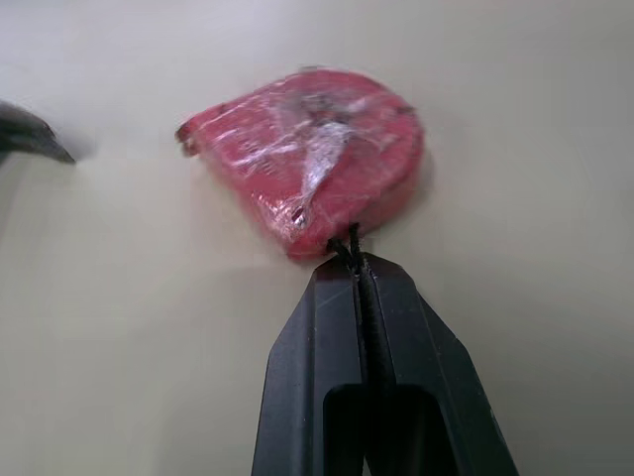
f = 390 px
breadth of the tape measure (centimeters) = 5.5
the tape measure z distance from camera (centimeters) = 10.1
